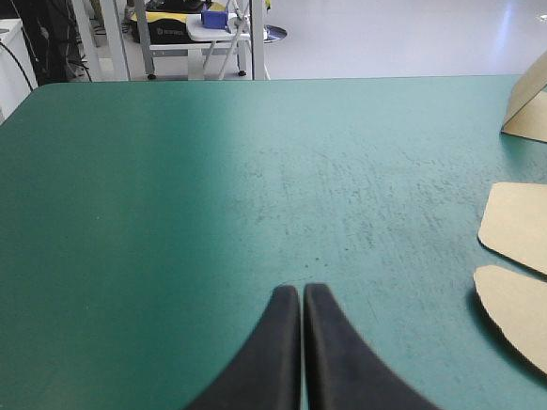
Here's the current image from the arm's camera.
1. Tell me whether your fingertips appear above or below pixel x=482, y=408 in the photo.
above
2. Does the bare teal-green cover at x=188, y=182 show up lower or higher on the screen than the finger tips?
higher
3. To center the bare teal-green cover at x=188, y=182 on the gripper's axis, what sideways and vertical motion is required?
left by 0.117 m, then down by 0.094 m
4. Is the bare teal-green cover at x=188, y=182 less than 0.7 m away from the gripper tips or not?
yep
